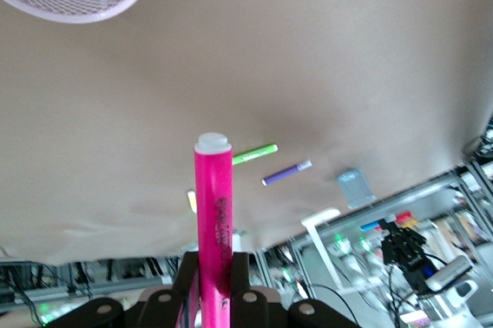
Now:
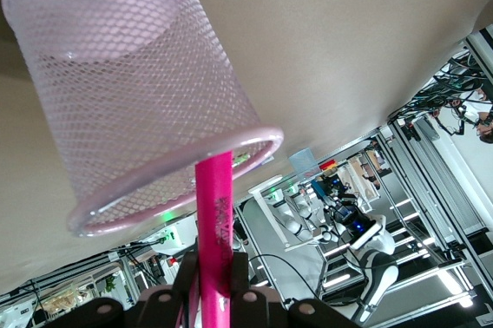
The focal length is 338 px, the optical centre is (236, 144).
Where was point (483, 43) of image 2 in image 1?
out of view
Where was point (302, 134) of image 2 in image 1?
[340, 138]
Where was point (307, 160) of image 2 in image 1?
[358, 184]
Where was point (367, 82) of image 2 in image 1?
[397, 67]
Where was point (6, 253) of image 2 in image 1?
[41, 197]
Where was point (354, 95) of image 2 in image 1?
[388, 87]
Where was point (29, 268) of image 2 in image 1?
[70, 238]
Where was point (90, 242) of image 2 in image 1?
[126, 225]
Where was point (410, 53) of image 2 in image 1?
[440, 30]
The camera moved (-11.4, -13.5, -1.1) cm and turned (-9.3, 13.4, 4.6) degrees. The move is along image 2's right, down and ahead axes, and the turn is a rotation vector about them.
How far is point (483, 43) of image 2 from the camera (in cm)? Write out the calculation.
Match in image 1: out of view, so can't triangulate
Depth by eye ≈ 60.3 cm
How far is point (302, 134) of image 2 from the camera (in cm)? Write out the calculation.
Match in image 1: (340, 138)
Lens distortion: small
Without the rotation = (340, 138) rotated by (9.3, -13.4, -4.6) degrees = (256, 79)
Parallax in y = 79 − 134 = -55 px
Pixels from centre = 79 − 144 = -65 px
Depth = (focal length × move down − pixels from centre × move ahead) ÷ parallax = (338 × (-13.5) − (-65) × (-1.1)) ÷ (-55) = (-4563 − 71.5) ÷ (-55) = -4634.5 ÷ (-55) = 84.3 cm
